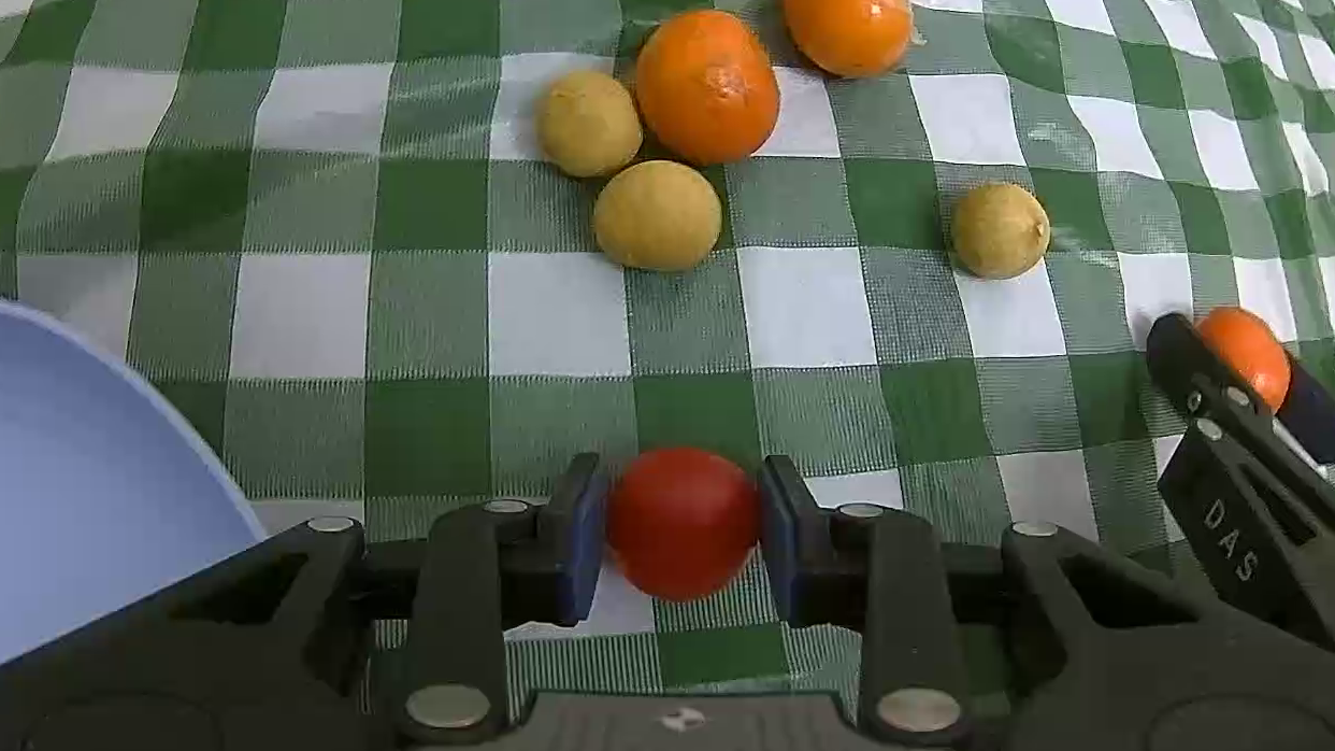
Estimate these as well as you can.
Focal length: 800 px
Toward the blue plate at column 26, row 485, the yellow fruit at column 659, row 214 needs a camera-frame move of 14 cm left, 6 cm down and 6 cm back.
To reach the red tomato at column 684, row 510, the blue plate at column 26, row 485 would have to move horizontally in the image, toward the right.
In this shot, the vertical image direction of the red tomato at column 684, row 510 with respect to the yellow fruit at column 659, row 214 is down.
